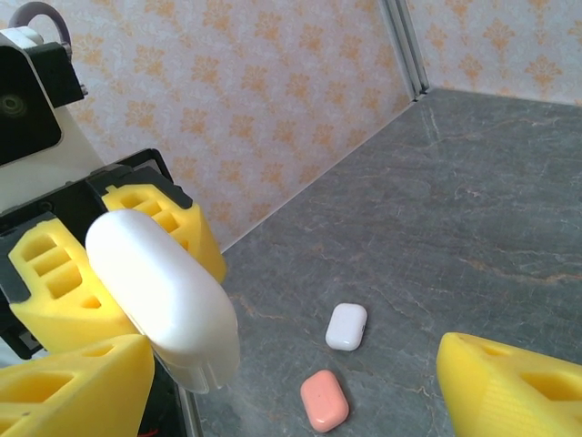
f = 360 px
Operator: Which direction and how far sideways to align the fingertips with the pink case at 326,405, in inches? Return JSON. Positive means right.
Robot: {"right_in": 1.3}
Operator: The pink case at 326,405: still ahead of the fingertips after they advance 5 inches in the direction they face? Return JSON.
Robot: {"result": true}
